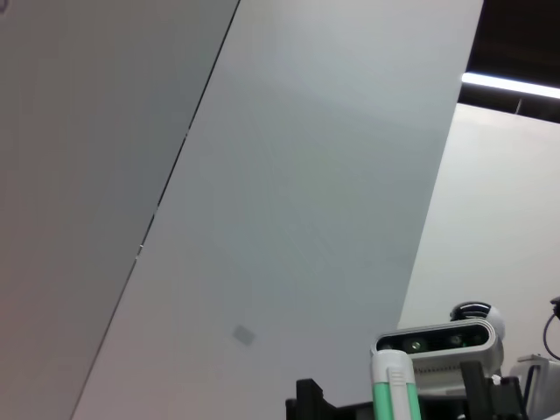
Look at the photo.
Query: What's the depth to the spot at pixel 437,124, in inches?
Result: 31.8 in
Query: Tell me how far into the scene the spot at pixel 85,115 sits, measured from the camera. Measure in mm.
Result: 613 mm
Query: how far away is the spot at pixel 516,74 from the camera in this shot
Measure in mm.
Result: 3536 mm
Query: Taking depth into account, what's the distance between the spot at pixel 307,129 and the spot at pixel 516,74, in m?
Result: 3.206 m
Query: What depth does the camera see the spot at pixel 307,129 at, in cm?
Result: 83.4 cm
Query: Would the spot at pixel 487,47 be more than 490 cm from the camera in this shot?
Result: no
